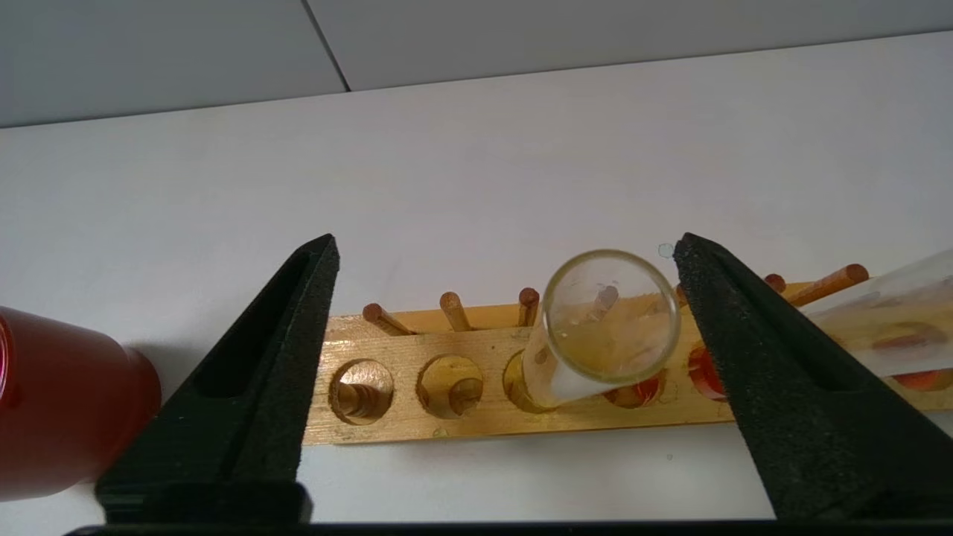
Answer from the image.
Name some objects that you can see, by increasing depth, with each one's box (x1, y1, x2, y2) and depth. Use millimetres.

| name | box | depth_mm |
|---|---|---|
| clear plastic tube | [800, 250, 953, 377] | 91 |
| wooden test tube rack | [303, 265, 953, 445] | 169 |
| red cup | [0, 307, 161, 500] | 200 |

